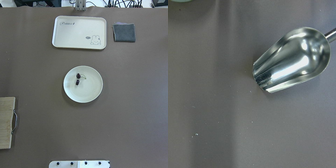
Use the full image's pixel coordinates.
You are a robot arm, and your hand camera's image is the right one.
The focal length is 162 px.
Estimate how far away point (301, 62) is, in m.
0.314
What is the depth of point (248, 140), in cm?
33.5
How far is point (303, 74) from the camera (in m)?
0.311
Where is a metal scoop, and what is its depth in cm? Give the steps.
Position in the image: (291, 60)
Edge pixels: (295, 29), (316, 76)
Size in the image = √((316 - 295)² + (76 - 29)²) = 51 px
Real size ≈ 9.5 cm
Depth = focal length · real size / size in the image = 162 · 9.5 / 51 = 30.2 cm
